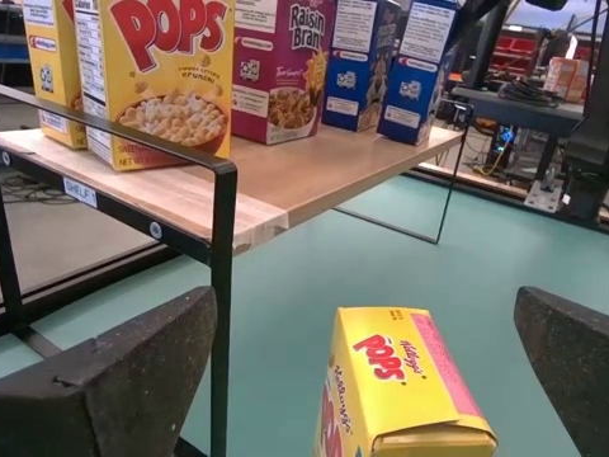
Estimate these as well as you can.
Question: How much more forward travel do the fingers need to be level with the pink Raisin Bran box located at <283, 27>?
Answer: 8.6 in along the approach axis.

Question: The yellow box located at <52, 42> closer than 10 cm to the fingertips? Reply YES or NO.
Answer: NO

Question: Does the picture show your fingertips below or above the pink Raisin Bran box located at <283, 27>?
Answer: In the picture, the fingertips are below the pink Raisin Bran box located at <283, 27>.

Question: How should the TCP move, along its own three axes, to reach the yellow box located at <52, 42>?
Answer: Move 6.5 in left, 3.1 in up and 5.9 in forward.

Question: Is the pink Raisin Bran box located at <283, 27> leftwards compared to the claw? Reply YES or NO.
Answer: YES

